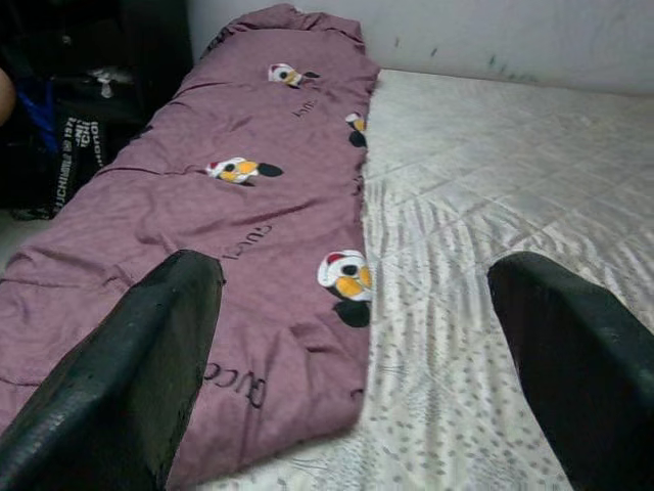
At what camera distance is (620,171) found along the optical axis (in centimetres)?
91.2

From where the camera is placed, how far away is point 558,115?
1.137 m

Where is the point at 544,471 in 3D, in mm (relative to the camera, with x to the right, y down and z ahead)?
(213, 226, 411)

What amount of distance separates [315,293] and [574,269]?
41.2cm

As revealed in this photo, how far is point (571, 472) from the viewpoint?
0.241ft

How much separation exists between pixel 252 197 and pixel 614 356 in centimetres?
66.4

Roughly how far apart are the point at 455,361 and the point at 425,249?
20.8cm

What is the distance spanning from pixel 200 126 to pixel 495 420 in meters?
0.784

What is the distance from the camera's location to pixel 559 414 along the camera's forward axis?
0.076 m

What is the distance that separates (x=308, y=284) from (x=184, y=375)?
0.481m

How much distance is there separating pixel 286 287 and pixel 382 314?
132 millimetres

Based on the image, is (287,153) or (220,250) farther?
(287,153)

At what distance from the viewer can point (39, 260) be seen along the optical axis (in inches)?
22.35

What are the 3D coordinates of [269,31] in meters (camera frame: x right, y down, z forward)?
(-0.174, -0.617, 1.225)

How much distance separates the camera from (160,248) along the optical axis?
1.937ft

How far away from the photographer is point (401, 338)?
52.7 cm

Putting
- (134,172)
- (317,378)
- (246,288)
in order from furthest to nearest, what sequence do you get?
(134,172), (246,288), (317,378)

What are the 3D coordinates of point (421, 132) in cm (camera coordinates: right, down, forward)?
(22.3, -26.0, 99.9)

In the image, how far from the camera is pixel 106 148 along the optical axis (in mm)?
1152

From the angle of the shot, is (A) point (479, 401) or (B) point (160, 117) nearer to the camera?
(A) point (479, 401)

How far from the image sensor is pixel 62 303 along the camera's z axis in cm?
50.8

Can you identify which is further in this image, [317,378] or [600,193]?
[600,193]

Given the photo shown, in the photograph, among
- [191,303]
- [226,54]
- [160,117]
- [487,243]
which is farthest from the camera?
[226,54]
